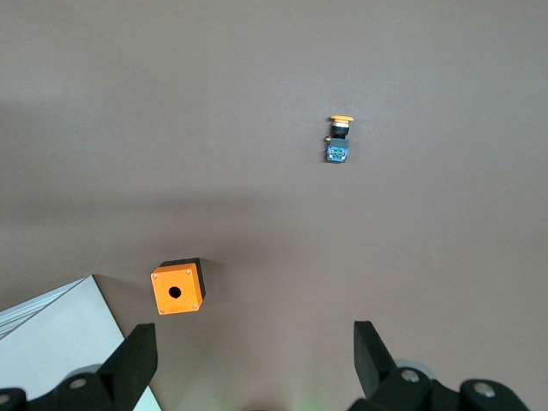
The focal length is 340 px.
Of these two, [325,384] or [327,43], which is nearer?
[327,43]

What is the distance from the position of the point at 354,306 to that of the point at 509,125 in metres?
0.434

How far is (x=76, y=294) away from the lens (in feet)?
1.911

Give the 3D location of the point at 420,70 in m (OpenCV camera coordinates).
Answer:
(0.254, -0.234, 0.575)

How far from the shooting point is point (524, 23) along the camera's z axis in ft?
1.834

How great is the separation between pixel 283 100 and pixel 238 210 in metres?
0.213

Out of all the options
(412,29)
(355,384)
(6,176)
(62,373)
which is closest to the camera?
(62,373)

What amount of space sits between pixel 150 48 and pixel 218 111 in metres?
0.155

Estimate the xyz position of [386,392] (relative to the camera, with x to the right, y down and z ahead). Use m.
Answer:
(0.033, 0.056, 0.099)

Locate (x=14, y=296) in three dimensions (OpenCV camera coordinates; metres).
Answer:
(-0.507, 0.177, 0.654)

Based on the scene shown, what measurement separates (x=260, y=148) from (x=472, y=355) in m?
0.592

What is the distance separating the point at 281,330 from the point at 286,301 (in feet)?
0.209

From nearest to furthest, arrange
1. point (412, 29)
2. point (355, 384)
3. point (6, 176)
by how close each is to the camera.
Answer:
point (412, 29) → point (6, 176) → point (355, 384)

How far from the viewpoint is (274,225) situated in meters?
0.627

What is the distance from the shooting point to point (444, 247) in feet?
2.066

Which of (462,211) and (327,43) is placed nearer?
(327,43)

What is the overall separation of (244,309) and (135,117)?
412mm

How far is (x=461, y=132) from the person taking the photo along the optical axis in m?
0.592

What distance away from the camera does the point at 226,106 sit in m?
0.591

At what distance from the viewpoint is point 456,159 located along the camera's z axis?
23.65 inches

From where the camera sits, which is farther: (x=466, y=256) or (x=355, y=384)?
(x=355, y=384)

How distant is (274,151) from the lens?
603 mm

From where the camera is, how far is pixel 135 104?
592 mm
